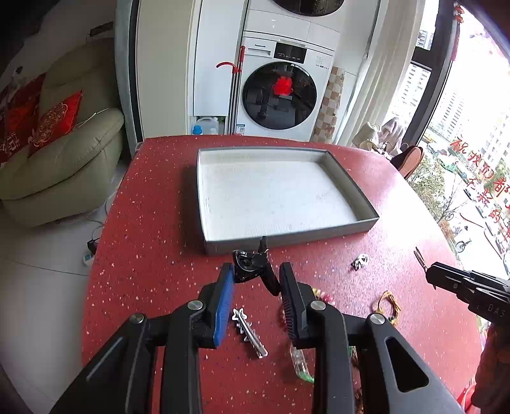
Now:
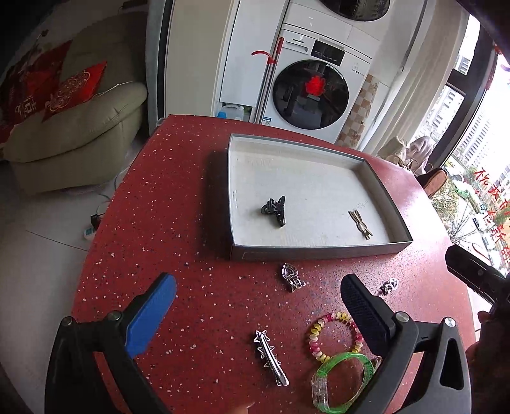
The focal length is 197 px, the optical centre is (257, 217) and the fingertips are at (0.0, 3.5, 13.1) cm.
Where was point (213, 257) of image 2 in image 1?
[193, 254]
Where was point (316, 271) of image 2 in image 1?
[284, 256]
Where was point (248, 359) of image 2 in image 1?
[231, 335]
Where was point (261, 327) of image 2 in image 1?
[238, 307]
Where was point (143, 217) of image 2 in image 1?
[134, 230]
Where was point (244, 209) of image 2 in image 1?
[215, 211]
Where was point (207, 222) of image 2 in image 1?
[186, 227]
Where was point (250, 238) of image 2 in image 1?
[222, 235]
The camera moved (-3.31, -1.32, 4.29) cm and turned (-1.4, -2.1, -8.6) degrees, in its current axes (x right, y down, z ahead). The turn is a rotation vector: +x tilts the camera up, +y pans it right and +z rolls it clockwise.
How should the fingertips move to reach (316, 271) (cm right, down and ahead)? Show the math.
In image 1: (284, 256)
Lens distortion: too large to triangulate
Estimated depth ≈ 22.7 cm
Right of the camera ≈ 7.3 cm
Down from the camera ≈ 6.6 cm
From the fingertips = (right, down, depth) - fingertips = (7.3, 6.6, 22.7) - (0.0, 3.5, 13.1) = (7.3, 3.1, 9.6) cm
Is that point where the fingertips would close? no
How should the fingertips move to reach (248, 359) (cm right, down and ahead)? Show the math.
In image 1: (231, 335)
Lens distortion: too large to triangulate
Estimated depth ≈ 15.3 cm
Right of the camera ≈ -0.8 cm
Down from the camera ≈ 13.6 cm
From the fingertips = (right, down, depth) - fingertips = (-0.8, 13.6, 15.3) - (0.0, 3.5, 13.1) = (-0.8, 10.1, 2.2) cm
Is that point where the fingertips would close? no
